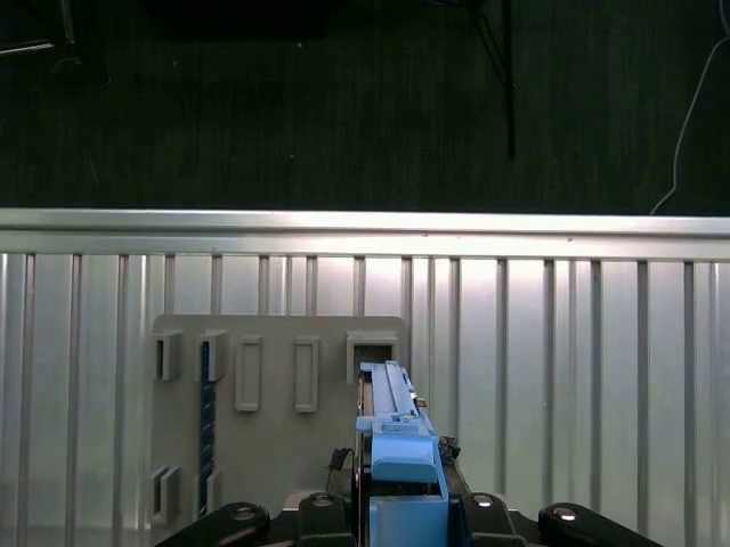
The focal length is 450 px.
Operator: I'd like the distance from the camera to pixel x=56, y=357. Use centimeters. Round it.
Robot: approximately 37 cm
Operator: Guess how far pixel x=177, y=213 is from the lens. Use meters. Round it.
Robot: approximately 0.37 m
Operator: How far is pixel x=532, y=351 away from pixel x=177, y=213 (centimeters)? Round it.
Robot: approximately 32 cm
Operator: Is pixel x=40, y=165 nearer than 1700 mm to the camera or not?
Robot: yes
